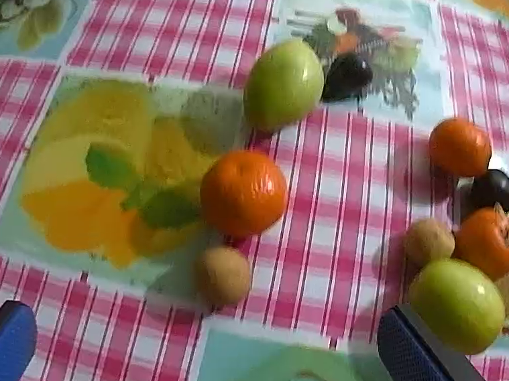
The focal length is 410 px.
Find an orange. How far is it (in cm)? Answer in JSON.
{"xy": [243, 191], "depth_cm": 17.4}
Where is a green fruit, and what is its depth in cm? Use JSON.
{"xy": [459, 302], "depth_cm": 14.7}
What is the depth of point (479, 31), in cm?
24.9
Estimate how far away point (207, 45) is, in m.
0.25
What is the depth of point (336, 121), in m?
0.22
